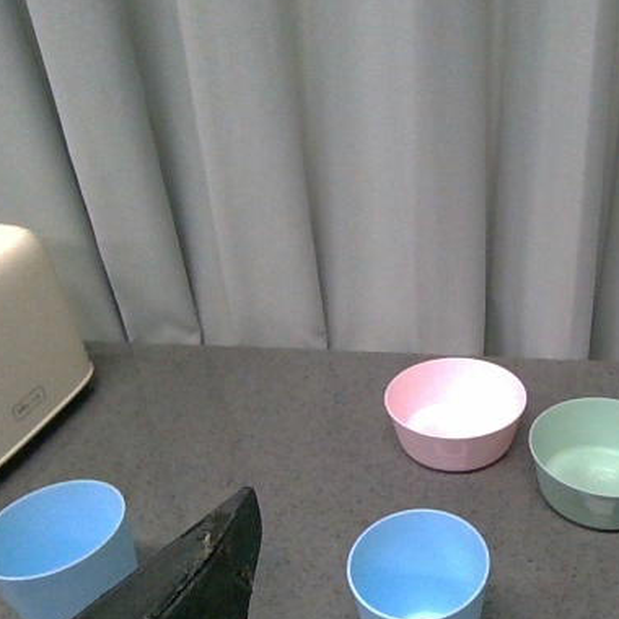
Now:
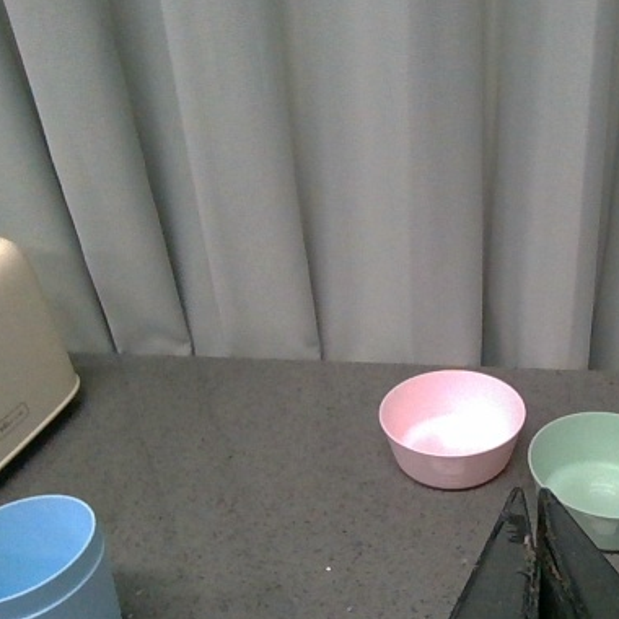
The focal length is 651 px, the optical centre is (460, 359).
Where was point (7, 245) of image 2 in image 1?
[25, 234]
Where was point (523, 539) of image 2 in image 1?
on the gripper
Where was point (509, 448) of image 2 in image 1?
[510, 433]
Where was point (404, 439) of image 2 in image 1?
[409, 423]
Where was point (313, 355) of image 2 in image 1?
[320, 345]
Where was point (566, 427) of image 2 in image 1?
[565, 413]
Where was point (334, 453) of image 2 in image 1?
[341, 437]
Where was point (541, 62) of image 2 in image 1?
[543, 58]
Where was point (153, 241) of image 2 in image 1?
[166, 232]
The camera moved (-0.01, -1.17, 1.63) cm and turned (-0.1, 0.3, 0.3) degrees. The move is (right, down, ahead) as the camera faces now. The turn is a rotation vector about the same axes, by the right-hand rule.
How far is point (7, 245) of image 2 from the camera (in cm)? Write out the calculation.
Same point in image 1: (25, 234)
Lens distortion: too large to triangulate
Depth by eye ≈ 54.0 cm
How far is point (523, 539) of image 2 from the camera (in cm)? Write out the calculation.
Same point in image 1: it moves with the camera, so can't triangulate
Depth by eye ≈ 8.6 cm
